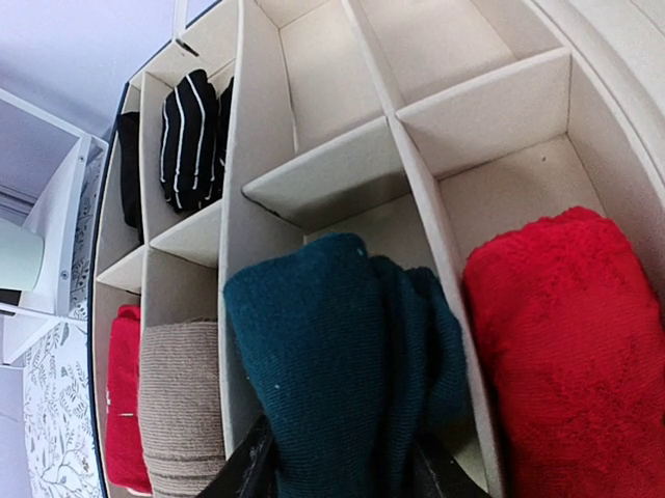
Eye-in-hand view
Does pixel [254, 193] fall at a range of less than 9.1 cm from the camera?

no

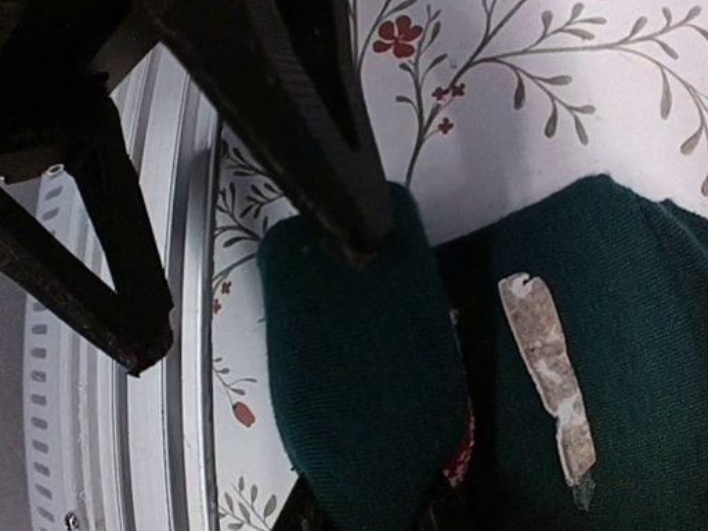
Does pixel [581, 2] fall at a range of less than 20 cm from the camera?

yes

